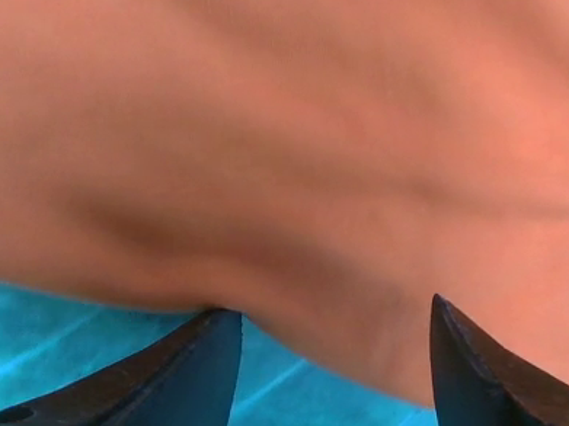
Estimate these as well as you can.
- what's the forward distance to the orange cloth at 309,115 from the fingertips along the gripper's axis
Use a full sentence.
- In the pointing direction, the distance still to close between the jaws and the orange cloth at 309,115 is 3.4 cm.
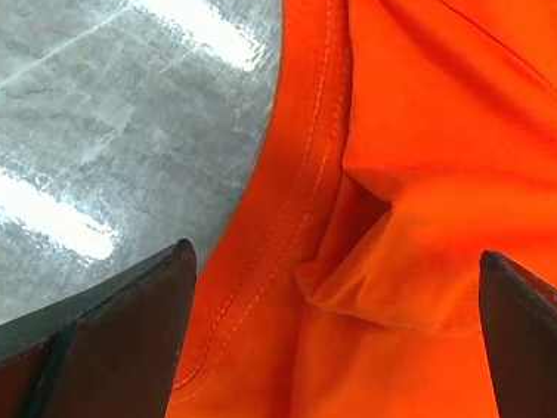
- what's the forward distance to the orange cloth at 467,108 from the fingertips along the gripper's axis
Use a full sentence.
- In the pointing direction, the distance still to close between the jaws and the orange cloth at 467,108 is 9.7 cm.
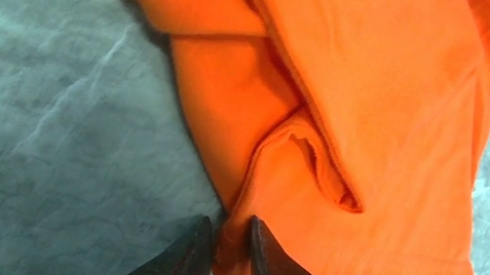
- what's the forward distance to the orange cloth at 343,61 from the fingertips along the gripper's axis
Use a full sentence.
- In the pointing direction, the distance still to close between the jaws and the orange cloth at 343,61 is 4.2 cm.
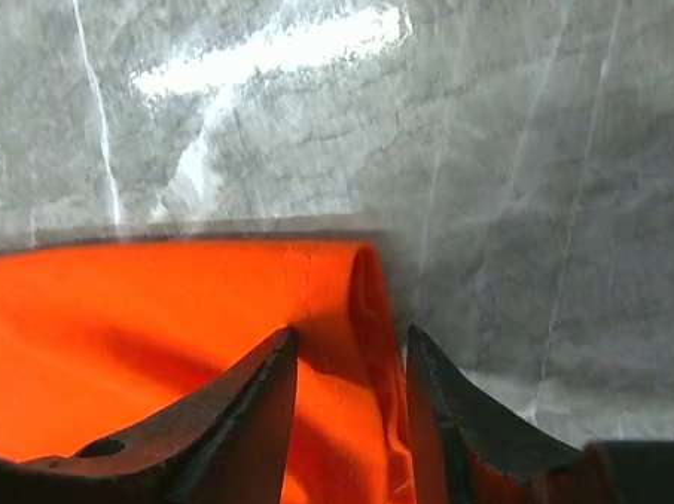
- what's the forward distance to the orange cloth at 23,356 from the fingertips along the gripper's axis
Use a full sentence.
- In the pointing direction, the distance still to close between the jaws and the orange cloth at 23,356 is 1.3 cm.
